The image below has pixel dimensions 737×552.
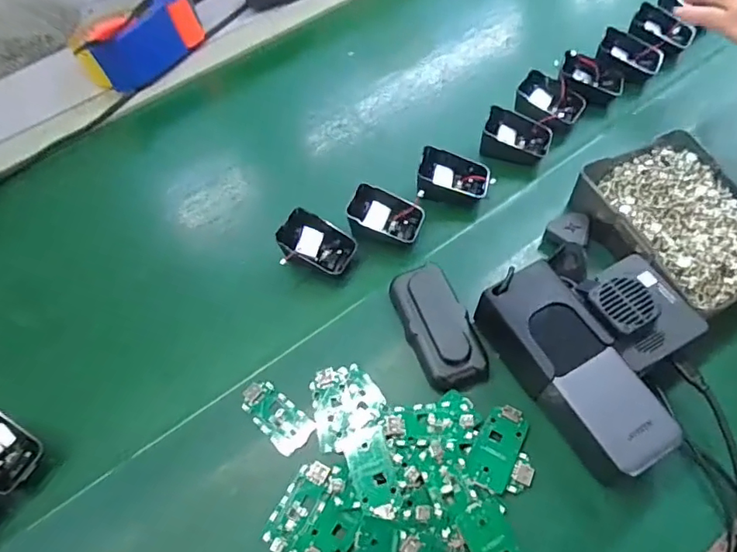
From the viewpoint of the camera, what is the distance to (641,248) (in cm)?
42.9

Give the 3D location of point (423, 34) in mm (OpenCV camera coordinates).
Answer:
(86, -376, 812)

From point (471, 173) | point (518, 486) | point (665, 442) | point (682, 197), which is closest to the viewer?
point (665, 442)

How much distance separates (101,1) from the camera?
2.870 ft

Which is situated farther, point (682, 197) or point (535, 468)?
point (682, 197)

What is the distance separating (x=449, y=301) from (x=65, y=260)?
1.958 ft

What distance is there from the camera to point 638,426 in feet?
1.124

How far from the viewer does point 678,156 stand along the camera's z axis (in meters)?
0.482

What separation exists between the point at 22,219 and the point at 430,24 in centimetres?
63.3

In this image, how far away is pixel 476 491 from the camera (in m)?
0.365

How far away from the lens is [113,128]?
672 millimetres

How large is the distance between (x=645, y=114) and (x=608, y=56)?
0.077m

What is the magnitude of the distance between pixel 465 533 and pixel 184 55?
2.242ft

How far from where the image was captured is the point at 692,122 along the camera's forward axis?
1.862 ft

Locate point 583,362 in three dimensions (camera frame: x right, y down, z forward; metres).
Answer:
(0.151, 0.061, 0.366)

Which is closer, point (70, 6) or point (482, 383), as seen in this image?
point (482, 383)

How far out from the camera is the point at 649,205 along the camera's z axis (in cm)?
46.3

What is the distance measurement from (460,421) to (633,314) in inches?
5.82

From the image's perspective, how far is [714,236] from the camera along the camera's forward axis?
42.4 cm

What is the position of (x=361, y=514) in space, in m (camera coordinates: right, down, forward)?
(-0.005, 0.165, 0.361)

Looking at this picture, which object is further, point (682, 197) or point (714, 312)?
point (682, 197)

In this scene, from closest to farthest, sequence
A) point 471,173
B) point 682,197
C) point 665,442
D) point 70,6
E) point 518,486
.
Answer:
1. point 665,442
2. point 518,486
3. point 682,197
4. point 471,173
5. point 70,6

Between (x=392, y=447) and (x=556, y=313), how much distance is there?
15.6 centimetres
